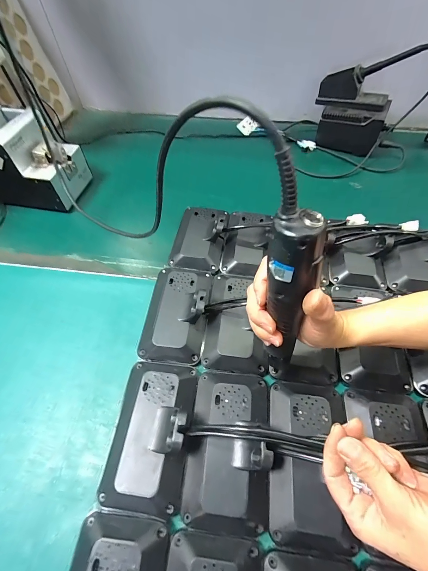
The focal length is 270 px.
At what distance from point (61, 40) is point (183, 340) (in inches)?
33.42

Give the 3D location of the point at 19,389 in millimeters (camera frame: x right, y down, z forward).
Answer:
(-264, 140, 362)

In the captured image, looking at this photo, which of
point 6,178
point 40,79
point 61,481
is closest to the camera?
point 61,481

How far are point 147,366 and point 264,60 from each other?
719 millimetres

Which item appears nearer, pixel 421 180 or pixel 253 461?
pixel 253 461

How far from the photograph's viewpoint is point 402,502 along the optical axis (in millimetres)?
187

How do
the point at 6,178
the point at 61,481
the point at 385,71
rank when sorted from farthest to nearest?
the point at 385,71, the point at 6,178, the point at 61,481

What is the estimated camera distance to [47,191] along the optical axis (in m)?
0.535

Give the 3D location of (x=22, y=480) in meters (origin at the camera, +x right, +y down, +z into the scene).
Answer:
(-0.222, 0.226, 0.309)

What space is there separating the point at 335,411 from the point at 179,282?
0.914 ft

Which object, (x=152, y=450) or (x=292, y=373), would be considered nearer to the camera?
(x=152, y=450)

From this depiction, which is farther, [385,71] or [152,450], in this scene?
[385,71]

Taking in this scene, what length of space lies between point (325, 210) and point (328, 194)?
38 mm

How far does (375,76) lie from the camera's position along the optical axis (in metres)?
0.588

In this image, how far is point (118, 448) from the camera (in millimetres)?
320

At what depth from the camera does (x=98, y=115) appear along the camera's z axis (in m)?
0.788

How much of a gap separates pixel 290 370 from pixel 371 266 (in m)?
0.234

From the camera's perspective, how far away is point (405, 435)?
11.88 inches

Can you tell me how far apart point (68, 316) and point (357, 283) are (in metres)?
0.469

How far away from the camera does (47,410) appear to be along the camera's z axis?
351 millimetres

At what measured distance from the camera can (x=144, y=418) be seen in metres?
0.319

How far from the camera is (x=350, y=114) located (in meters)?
0.618

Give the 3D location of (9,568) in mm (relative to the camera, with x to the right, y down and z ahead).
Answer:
(-207, 287, 271)
